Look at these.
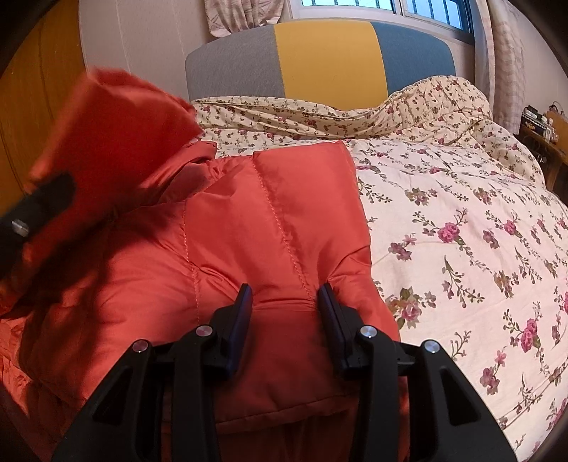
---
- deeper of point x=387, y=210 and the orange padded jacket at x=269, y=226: Point x=387, y=210
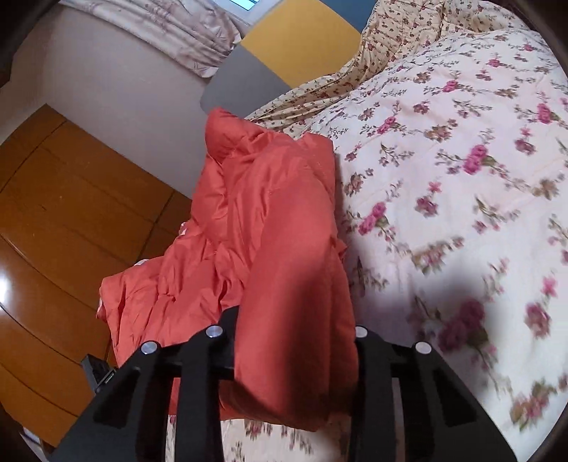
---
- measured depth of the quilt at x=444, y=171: 4.7 inches
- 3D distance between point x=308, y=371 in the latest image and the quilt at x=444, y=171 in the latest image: 6.0 inches
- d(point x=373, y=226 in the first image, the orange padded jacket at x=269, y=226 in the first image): 3.7 inches
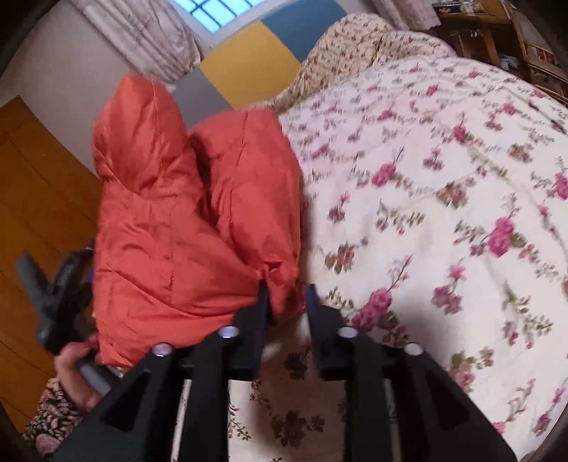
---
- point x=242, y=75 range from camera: 30.9 inches
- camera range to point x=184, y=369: 2.5 inches
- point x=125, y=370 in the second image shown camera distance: 2.0 inches
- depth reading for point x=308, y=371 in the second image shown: 2.4 inches
